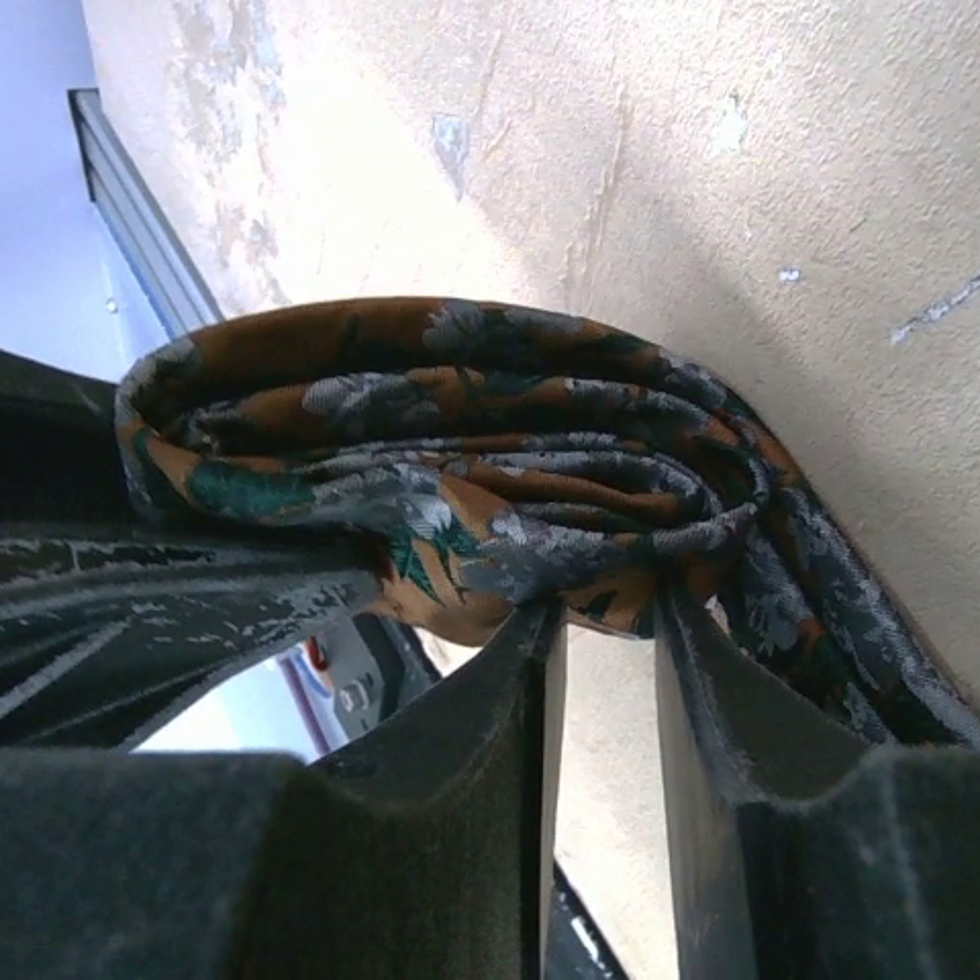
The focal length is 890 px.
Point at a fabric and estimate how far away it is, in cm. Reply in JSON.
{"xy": [550, 464], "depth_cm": 13.3}
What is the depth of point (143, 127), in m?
0.397
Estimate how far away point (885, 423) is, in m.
0.122
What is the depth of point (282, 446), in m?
0.127
